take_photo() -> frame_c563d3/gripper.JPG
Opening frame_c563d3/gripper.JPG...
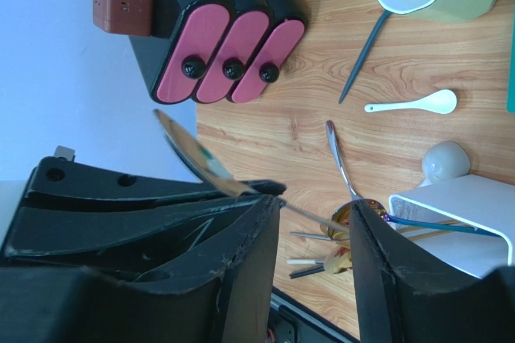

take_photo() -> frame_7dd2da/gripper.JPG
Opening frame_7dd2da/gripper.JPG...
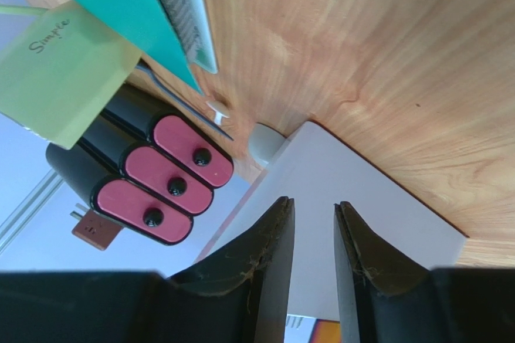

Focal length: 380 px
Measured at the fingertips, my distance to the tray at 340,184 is 9.8 centimeters.
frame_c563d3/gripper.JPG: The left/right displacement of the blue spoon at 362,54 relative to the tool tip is 6.0 centimeters to the right.
